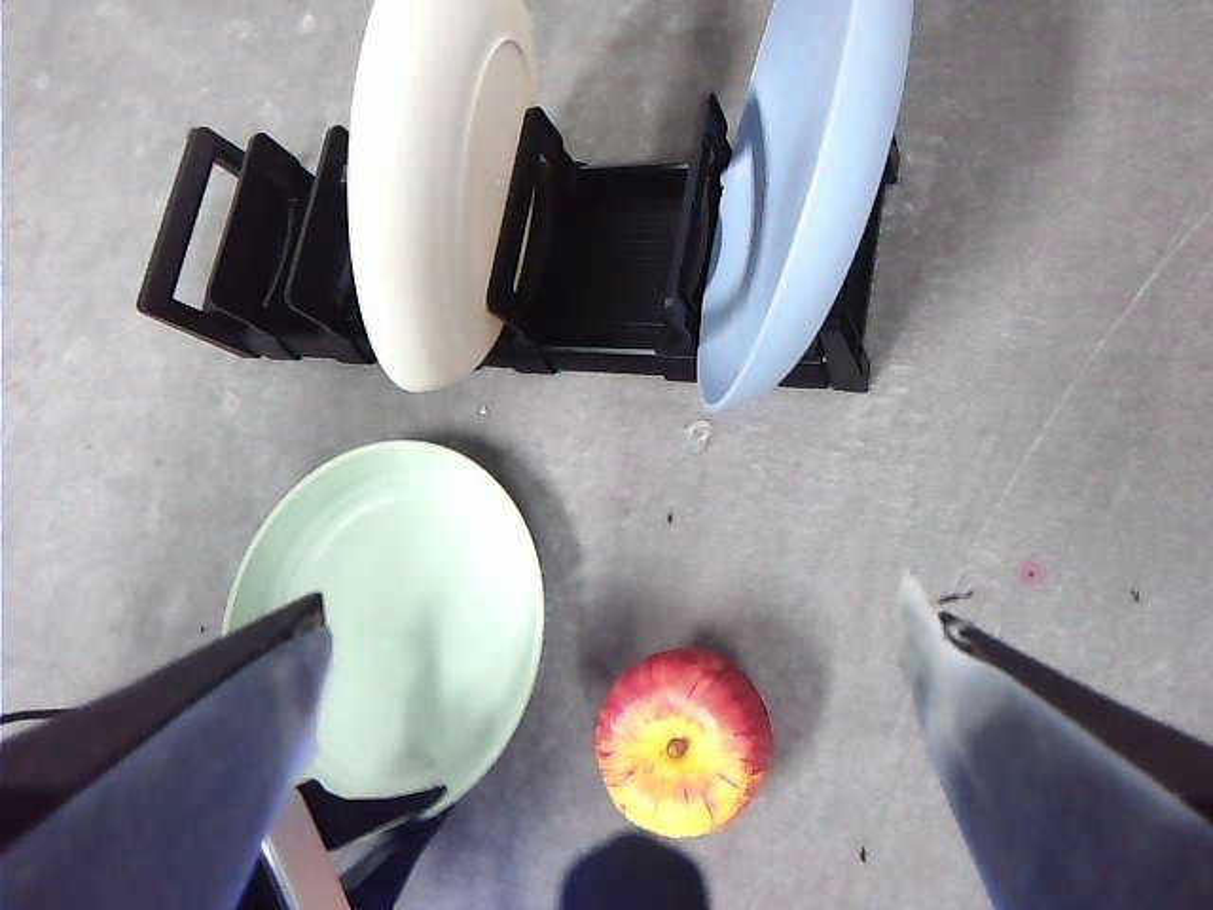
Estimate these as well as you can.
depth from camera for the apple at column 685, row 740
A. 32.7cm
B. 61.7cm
A. 32.7cm
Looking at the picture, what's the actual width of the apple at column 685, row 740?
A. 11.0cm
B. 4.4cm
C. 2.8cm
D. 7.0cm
D. 7.0cm
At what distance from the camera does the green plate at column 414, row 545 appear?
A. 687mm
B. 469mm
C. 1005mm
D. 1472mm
B. 469mm
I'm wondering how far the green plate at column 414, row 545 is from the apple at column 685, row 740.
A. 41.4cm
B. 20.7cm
B. 20.7cm
